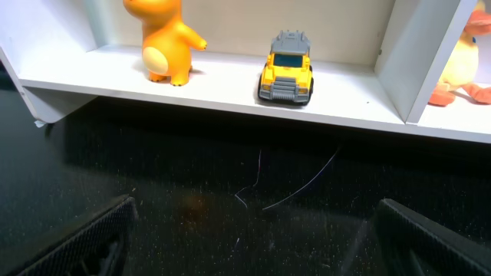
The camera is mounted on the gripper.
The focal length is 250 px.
the yellow truck est. width (inches): 2
camera range to the orange duck toy (inches): 12
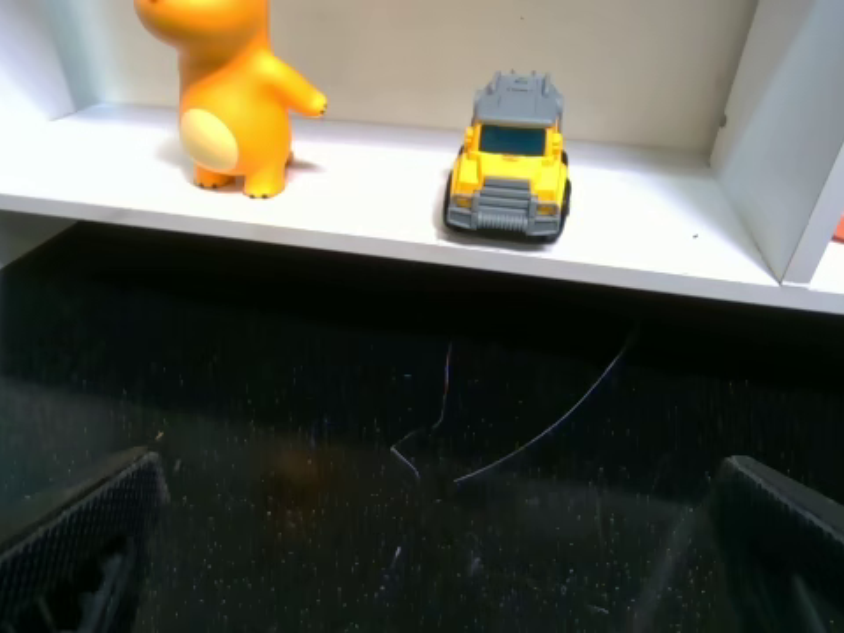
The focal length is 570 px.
camera range to the yellow truck (inches): 11
